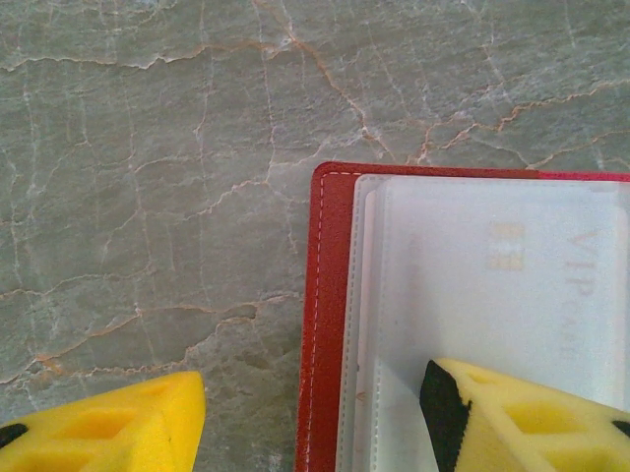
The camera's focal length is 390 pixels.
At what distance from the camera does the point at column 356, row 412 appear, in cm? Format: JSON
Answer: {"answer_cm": 10.5}
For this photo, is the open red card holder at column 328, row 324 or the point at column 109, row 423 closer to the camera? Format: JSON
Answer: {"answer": "point at column 109, row 423"}
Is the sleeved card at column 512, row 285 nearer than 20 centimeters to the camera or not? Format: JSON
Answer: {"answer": true}
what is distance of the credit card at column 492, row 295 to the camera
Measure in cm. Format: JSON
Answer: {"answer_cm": 9.1}
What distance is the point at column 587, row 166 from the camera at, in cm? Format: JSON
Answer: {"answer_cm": 10.0}
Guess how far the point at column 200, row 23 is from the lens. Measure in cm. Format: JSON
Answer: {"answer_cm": 12.0}
